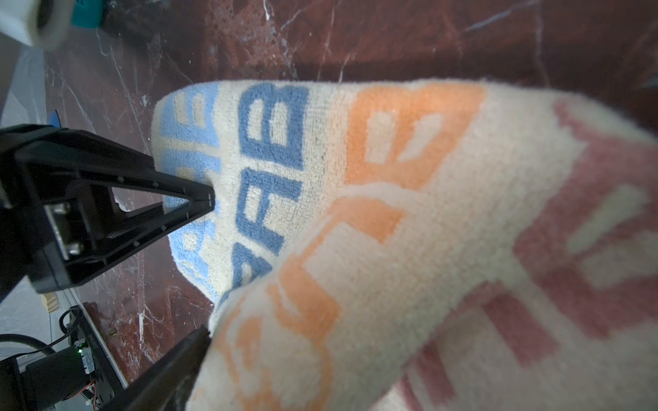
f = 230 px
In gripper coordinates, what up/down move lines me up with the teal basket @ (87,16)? 14.3 cm up
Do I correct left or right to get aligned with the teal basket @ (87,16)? Left
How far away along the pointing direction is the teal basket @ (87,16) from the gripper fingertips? 22.7 cm
